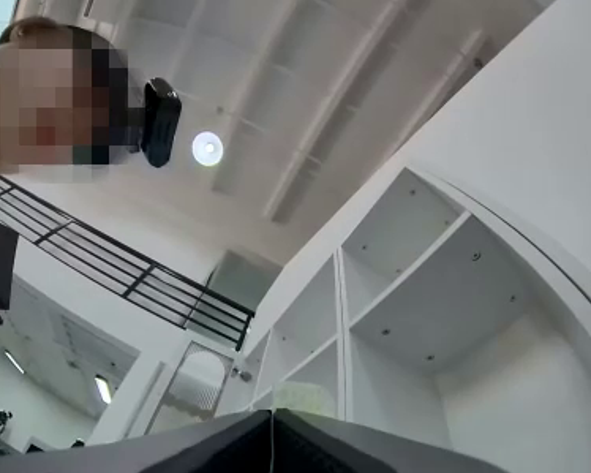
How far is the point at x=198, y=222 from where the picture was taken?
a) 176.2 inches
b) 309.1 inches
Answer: a
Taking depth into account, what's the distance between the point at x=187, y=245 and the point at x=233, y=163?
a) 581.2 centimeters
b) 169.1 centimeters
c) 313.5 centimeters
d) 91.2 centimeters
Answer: b
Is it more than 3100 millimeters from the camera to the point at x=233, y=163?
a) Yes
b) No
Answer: a
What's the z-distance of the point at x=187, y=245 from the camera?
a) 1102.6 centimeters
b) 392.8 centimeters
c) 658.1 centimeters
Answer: b
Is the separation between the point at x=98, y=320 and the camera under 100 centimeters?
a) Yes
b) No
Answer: b
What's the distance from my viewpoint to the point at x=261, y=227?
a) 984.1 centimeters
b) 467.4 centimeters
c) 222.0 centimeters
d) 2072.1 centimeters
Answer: b
